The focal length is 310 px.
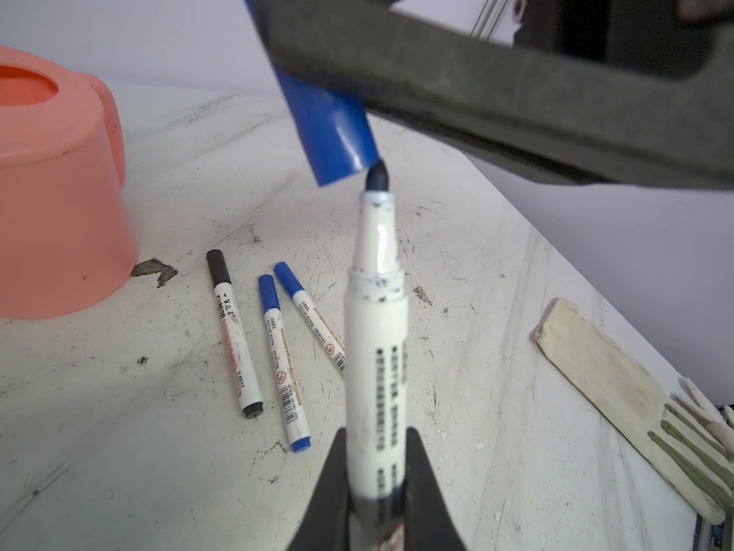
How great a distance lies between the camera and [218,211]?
1.049 feet

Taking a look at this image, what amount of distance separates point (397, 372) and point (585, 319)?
1.561ft

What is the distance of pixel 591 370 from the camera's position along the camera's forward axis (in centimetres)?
37.3

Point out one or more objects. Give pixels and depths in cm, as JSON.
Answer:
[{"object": "watering can", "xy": [28, 191], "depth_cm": 15.5}, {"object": "open pen", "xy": [376, 334], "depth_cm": 6.0}, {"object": "blue cap", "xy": [333, 129], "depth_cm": 5.6}]

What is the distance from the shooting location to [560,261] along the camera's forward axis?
20.59 inches

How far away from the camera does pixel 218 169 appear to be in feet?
1.160

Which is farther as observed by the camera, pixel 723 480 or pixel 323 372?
pixel 723 480

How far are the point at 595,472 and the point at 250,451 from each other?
31.9 cm

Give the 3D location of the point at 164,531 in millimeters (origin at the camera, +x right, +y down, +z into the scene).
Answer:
(-110, 130, 175)

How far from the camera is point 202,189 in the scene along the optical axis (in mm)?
328

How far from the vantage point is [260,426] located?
22.0cm

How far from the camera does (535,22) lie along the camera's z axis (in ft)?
0.234

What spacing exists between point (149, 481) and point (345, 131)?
0.222m

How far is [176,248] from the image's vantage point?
27.9 cm

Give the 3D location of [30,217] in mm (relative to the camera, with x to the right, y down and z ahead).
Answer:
(-171, -27, 164)

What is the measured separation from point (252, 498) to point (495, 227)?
471 mm

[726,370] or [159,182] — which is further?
[726,370]

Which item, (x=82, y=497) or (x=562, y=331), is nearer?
(x=82, y=497)
